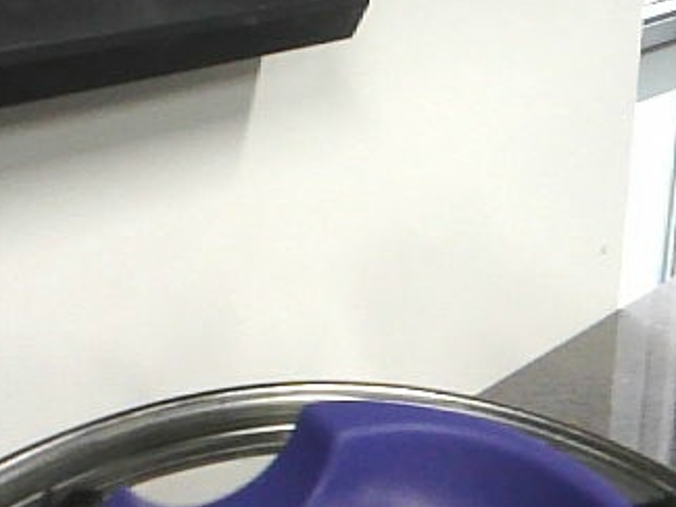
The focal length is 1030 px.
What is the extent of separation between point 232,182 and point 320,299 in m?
0.11

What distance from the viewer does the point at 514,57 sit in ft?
2.23

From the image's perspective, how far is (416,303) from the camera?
68.3 cm

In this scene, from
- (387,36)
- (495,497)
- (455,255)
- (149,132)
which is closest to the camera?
(495,497)

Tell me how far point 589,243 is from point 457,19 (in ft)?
0.89

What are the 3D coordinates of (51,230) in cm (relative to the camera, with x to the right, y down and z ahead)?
(-12.9, -1.0, 47.0)

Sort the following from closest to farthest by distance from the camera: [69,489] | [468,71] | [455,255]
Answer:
[69,489]
[468,71]
[455,255]

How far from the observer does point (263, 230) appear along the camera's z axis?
564 millimetres

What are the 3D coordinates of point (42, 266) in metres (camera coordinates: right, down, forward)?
(-0.134, 0.006, 0.472)

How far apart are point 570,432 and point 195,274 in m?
0.36

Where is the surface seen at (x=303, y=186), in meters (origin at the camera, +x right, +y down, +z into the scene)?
(-0.019, -0.037, 0.576)

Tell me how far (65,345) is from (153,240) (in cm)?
6.6

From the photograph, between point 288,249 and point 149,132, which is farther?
point 288,249

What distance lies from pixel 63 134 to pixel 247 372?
18.6 cm

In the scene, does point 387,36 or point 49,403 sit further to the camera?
point 387,36

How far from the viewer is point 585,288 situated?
84.4cm

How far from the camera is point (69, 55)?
385 mm

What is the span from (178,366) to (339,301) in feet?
0.39

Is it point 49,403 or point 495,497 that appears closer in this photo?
point 495,497

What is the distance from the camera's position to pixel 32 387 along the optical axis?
0.49 meters

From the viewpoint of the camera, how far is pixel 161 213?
20.12 inches

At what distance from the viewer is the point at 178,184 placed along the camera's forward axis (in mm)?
513

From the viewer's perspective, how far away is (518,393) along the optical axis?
76.3 centimetres
